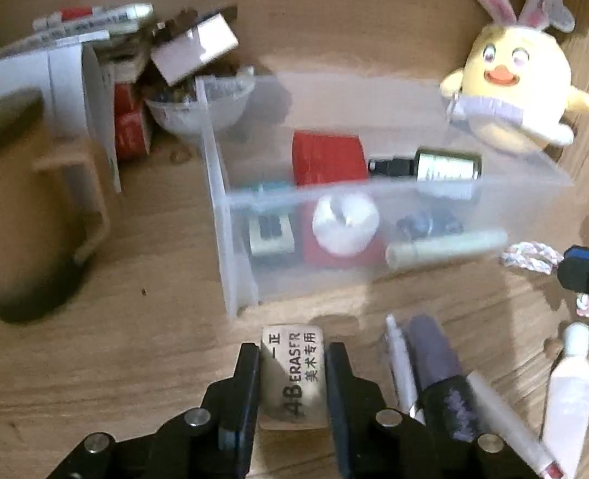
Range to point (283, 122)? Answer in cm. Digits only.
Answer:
27.5
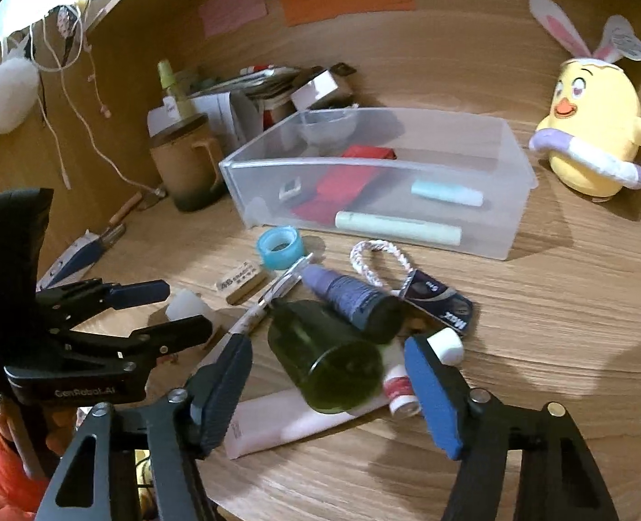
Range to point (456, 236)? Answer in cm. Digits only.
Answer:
19.8
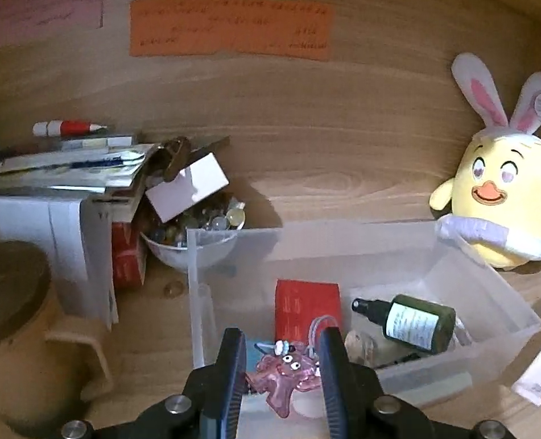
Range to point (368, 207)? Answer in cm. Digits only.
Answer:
45.9
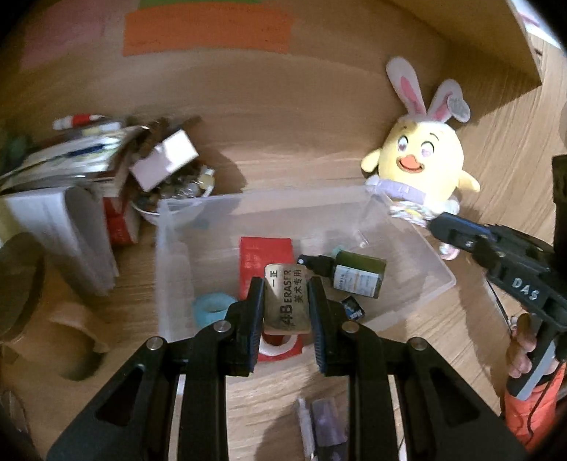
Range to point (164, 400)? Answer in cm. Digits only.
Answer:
4.8
